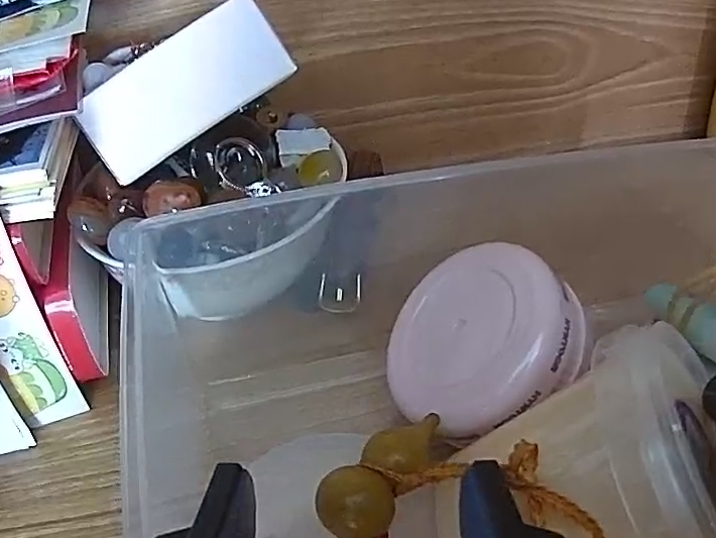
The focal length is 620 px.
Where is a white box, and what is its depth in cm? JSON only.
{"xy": [190, 86], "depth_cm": 18.6}
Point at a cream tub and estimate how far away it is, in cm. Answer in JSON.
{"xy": [600, 474], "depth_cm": 11.1}
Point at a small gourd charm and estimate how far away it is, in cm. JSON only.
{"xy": [361, 500], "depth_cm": 14.0}
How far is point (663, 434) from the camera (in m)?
0.103
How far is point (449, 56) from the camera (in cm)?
28.2
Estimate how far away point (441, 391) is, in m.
0.174
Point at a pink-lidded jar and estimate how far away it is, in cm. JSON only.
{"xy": [477, 343], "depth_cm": 17.2}
